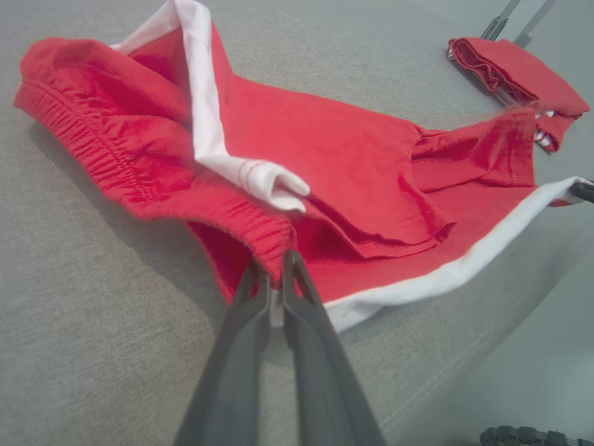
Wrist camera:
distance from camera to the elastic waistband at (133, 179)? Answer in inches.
5.8 inches
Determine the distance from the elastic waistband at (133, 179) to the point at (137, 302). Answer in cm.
6.1 centimeters
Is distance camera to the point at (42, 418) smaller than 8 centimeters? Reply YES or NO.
NO
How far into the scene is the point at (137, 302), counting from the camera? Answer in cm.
14.3 centimeters
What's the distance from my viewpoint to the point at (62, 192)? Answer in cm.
15.7 centimeters
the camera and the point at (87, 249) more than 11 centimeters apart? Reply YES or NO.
YES
